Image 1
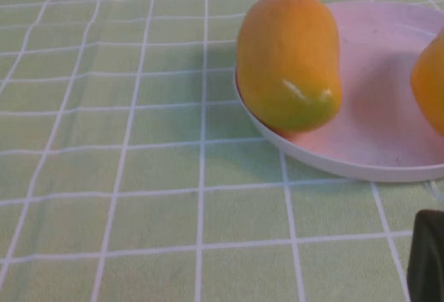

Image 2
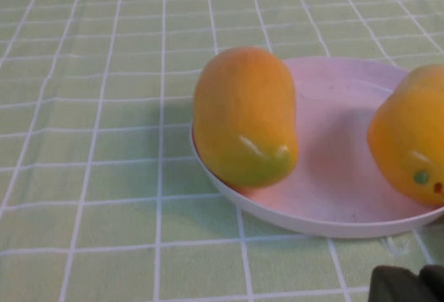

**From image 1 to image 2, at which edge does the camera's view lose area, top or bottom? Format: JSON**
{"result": "bottom"}

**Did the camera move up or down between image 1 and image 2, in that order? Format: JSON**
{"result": "up"}

